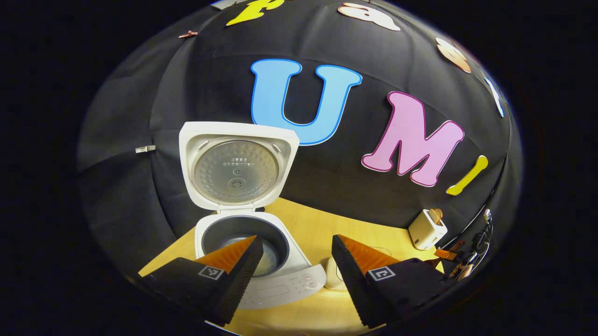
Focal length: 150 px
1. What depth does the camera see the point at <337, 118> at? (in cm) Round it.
41 centimeters
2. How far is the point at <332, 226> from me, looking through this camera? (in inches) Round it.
25 inches
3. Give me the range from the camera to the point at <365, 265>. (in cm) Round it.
8 centimeters
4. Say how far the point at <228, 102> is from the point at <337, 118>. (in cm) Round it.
39 centimeters
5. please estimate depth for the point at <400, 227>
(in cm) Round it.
64 centimeters
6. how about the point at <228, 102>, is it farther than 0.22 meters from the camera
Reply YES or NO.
YES
